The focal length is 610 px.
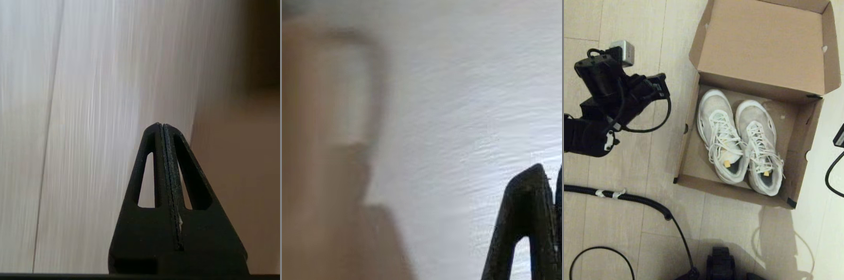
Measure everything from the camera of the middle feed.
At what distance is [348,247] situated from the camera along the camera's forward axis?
0.249 m

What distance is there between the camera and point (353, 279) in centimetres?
24.8

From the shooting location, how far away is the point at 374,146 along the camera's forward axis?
0.818ft

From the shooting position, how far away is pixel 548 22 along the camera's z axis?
9.99 inches

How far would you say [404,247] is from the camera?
0.249 metres

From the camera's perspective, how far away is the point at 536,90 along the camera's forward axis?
25.1 cm

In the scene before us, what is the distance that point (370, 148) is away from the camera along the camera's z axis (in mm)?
250
